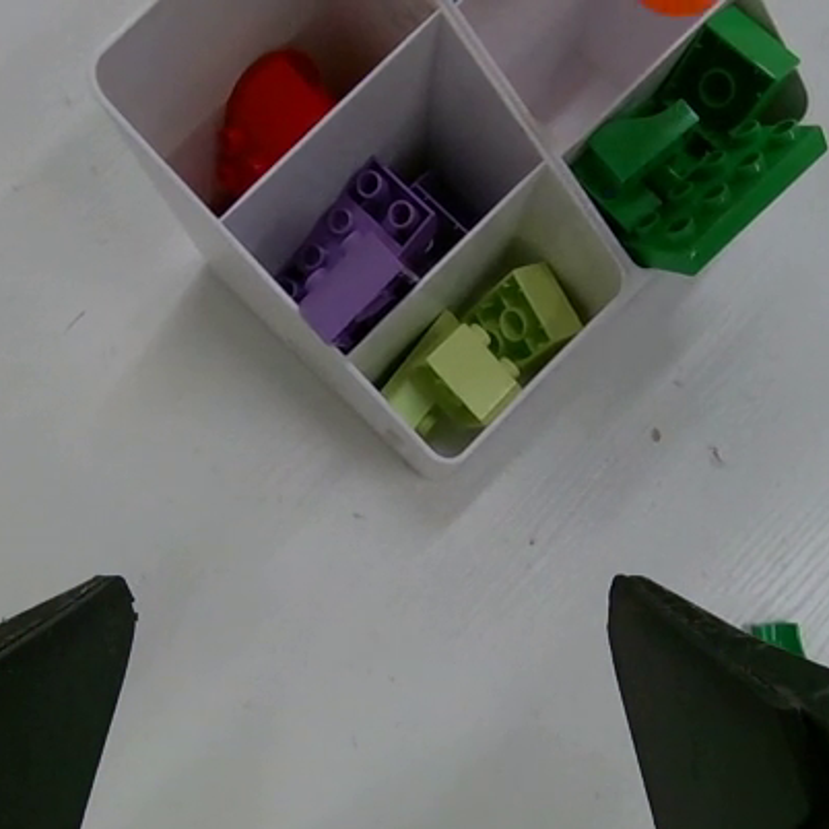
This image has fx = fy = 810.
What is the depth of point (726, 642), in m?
0.11
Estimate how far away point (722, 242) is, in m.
0.26
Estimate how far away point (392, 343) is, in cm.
28.4
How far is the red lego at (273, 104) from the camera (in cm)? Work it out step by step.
Actual span ≈ 4.6 cm
Edge pixels: (217, 158), (314, 65)
Apparent span = √((314 − 217)² + (158 − 65)²) = 134 px
Distance from the camera = focal length × actual span ÷ apparent span = 810 × 4.6 ÷ 134 = 27.8 cm
